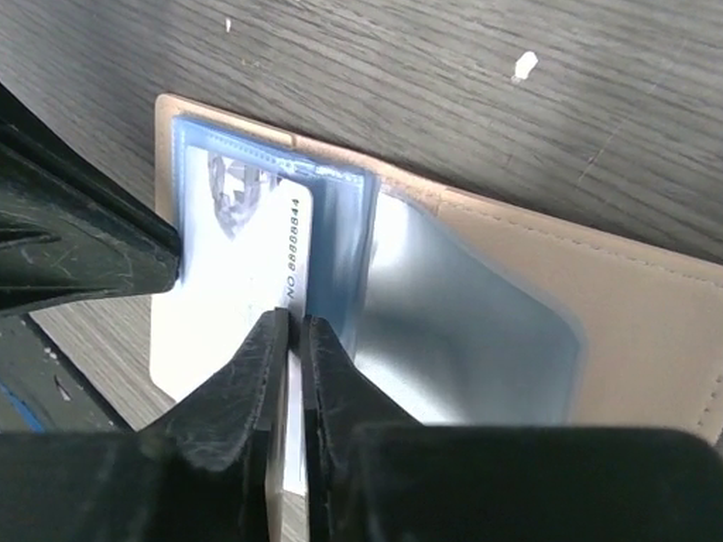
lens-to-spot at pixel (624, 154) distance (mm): 110
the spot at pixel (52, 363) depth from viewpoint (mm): 281
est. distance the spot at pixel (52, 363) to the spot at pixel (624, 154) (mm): 267
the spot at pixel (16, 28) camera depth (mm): 219
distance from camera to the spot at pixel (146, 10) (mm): 173
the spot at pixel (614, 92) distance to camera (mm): 108
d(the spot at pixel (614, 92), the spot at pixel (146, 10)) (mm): 133
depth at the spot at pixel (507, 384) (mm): 136
